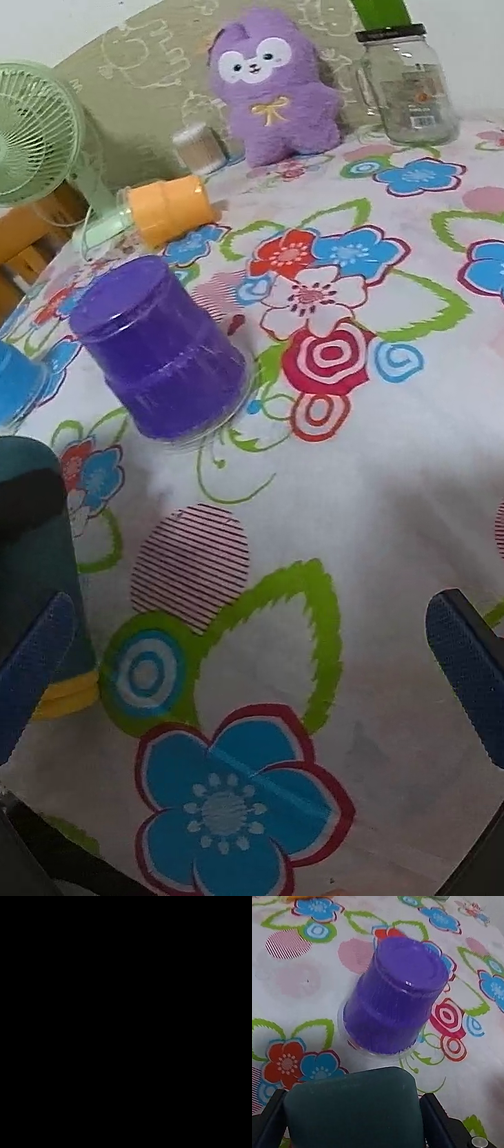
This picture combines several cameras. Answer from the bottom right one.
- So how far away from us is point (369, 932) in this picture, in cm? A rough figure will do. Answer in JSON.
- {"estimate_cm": 29}
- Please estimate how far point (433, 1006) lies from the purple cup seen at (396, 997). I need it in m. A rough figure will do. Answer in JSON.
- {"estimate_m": 0.11}
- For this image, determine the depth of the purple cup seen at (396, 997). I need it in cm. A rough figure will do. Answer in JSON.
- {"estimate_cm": 15}
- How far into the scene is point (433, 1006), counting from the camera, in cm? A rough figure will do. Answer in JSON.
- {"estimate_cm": 25}
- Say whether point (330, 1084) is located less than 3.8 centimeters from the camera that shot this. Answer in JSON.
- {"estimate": false}
